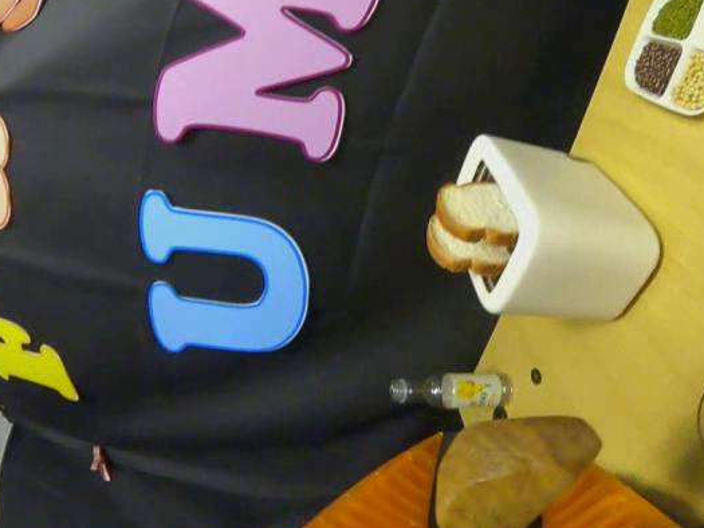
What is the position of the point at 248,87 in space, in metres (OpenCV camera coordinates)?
(-0.168, -0.283, 0.573)

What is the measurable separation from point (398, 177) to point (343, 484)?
37.54 inches

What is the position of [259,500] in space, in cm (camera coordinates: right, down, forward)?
(-31.7, 74.5, 103.3)

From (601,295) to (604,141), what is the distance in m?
0.267

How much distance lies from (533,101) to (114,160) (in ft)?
2.297

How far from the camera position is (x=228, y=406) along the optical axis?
956 millimetres

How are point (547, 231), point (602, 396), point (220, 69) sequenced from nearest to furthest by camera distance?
1. point (547, 231)
2. point (602, 396)
3. point (220, 69)

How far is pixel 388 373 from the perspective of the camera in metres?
0.892

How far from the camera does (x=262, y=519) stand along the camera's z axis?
3.207 feet

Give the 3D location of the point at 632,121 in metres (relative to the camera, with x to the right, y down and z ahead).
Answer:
(0.334, -0.203, 0.418)

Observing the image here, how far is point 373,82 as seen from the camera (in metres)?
0.578

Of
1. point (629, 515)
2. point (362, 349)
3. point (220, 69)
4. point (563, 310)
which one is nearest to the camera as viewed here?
point (629, 515)

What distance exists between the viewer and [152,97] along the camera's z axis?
22.76 inches

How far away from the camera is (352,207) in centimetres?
69.1

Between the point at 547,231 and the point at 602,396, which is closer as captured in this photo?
the point at 547,231

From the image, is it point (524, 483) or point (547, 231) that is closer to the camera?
point (524, 483)

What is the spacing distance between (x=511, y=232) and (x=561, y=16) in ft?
1.495

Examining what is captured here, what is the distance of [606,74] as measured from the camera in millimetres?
474

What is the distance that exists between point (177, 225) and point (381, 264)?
0.371 m

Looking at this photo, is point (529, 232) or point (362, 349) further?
point (362, 349)

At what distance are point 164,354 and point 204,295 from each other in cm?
22.5

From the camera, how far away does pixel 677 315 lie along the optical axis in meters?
0.340

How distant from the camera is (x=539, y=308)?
1.280ft
